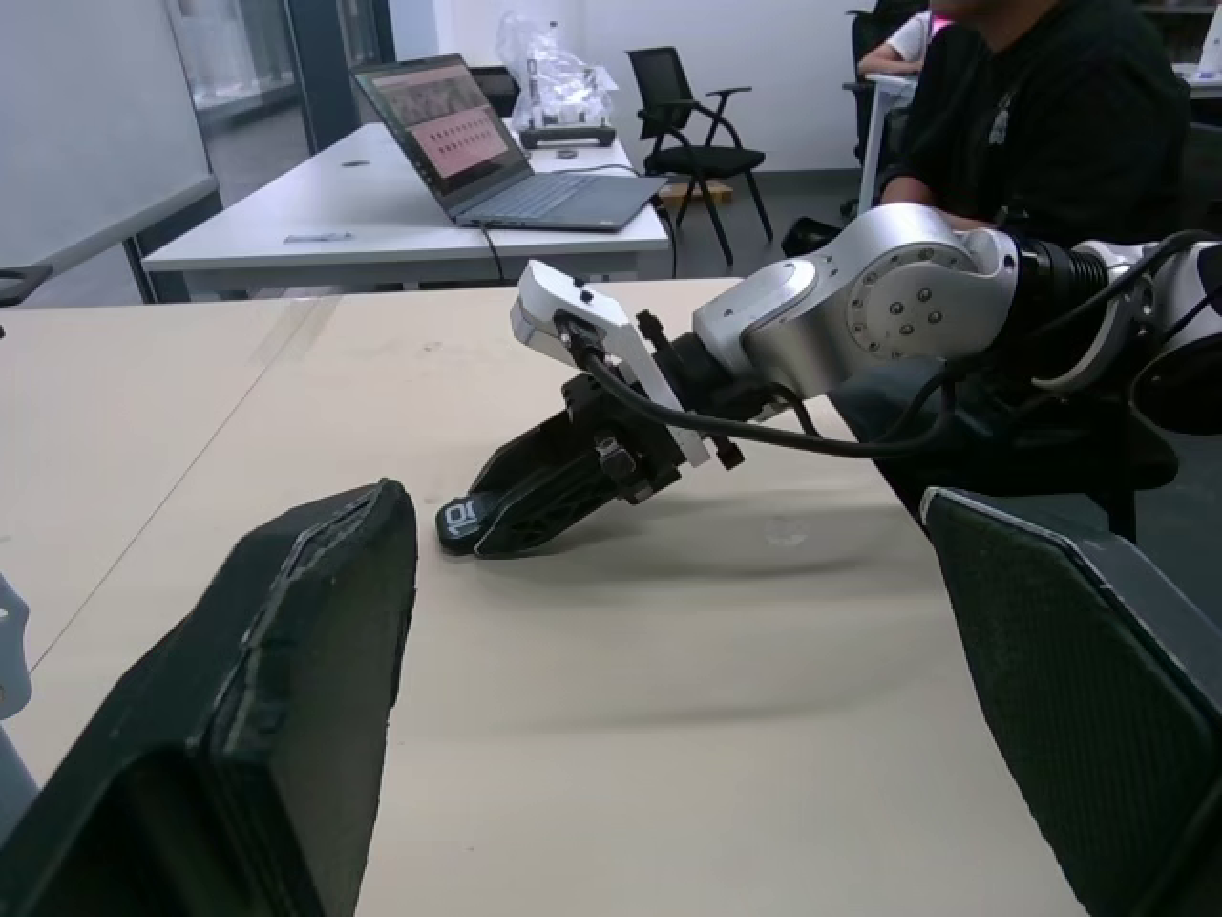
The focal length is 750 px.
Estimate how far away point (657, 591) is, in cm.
32.5
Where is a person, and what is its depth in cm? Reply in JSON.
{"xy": [1051, 115], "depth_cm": 88.9}
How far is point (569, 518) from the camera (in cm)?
34.2
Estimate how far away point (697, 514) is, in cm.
37.3
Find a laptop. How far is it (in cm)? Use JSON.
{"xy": [480, 144], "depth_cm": 115.1}
